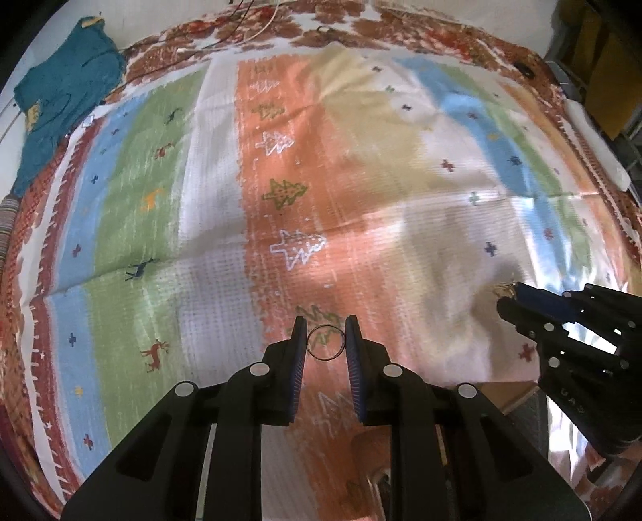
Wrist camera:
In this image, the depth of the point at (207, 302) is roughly 17 centimeters.
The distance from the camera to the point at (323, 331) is 18 centimeters.
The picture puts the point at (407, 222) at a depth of 21 centimeters.
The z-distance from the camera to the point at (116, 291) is 17 centimeters.
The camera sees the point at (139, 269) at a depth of 17 centimeters.
